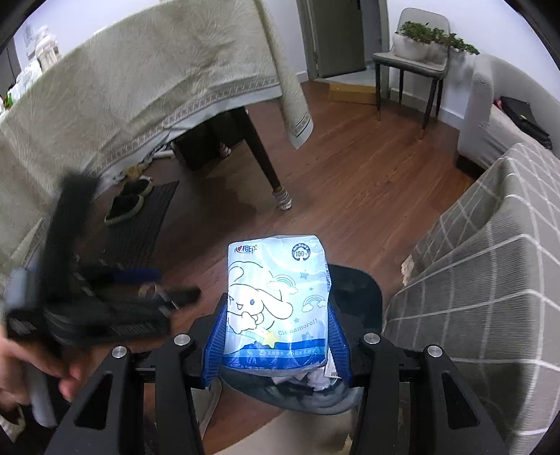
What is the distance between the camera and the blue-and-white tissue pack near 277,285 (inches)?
Estimated at 4.4 inches.
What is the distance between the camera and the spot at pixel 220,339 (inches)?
Estimated at 3.4 inches.
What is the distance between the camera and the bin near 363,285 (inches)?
Estimated at 13.1 inches.
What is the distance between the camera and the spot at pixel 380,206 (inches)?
Estimated at 29.9 inches.
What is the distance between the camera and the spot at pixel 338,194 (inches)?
Estimated at 32.5 inches.
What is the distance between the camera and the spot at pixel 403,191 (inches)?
Estimated at 31.0 inches.
